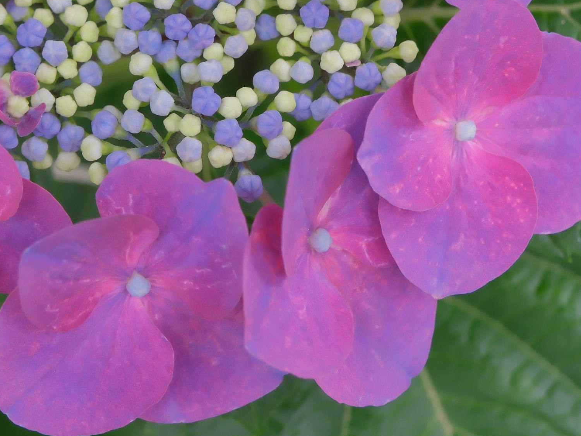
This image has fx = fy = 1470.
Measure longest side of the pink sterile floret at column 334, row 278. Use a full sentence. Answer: The maximum extent of the pink sterile floret at column 334, row 278 is roughly 4.2cm.
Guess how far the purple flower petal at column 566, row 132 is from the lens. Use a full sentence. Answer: The picture puts the purple flower petal at column 566, row 132 at a depth of 23.8cm.
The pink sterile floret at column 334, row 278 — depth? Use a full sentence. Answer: The distance between the lens and the pink sterile floret at column 334, row 278 is 23.4cm.
